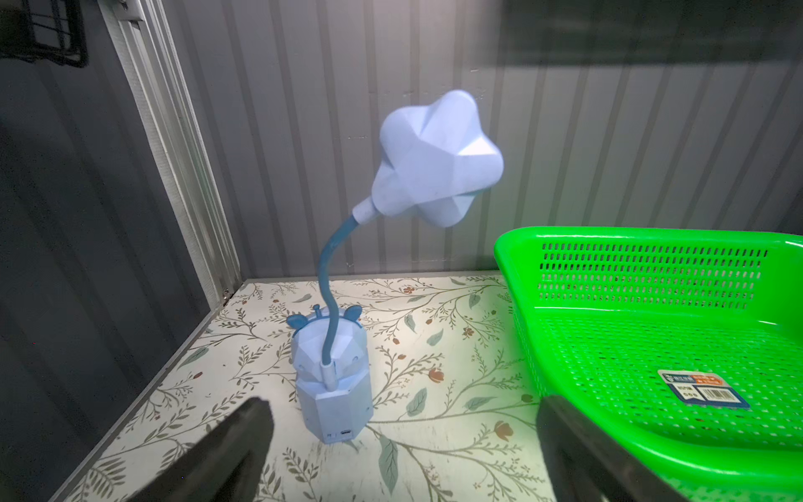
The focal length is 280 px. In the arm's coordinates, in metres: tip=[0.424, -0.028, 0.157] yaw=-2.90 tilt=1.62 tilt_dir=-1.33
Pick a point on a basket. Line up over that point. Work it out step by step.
Basket: pixel (634, 302)
Spot straight below the gripper: below the image
Offset right in the image ≈ 0.279 m
Offset up in the image ≈ 0.223 m
Image right, in the arm's axes = (cos(yaw), sin(yaw)) = (cos(-2.90), sin(-2.90)) = (-0.971, -0.239)
Image up, in the arm's axes = (-sin(yaw), cos(yaw)) = (0.239, -0.971)
Move = offset right · image right + offset up · image up = 0.279 · (-0.971, -0.239) + 0.223 · (0.239, -0.971) = (-0.218, -0.283) m
Goal = tip + move = (0.424, -0.028) + (-0.218, -0.283) = (0.206, -0.311) m
Distance to move = √((-0.218)² + (-0.283)²) = 0.357 m
Already lined up (within 0.02 m)? 0.357 ≥ 0.02, so no
